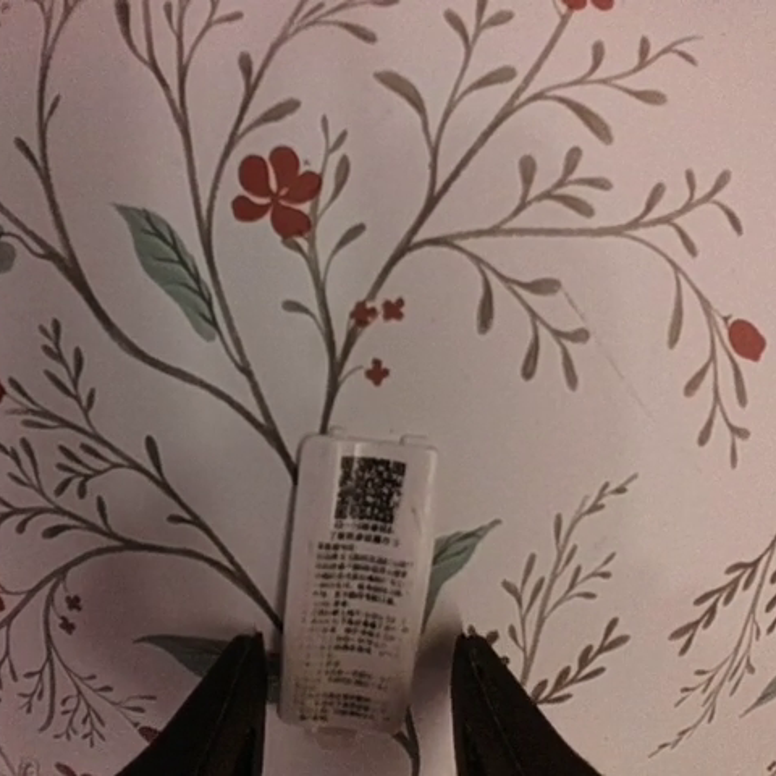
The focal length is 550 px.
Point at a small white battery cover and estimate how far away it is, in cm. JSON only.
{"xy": [359, 558], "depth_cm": 9.0}
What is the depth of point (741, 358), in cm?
8.9
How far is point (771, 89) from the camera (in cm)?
8.3
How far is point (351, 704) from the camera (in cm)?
9.0
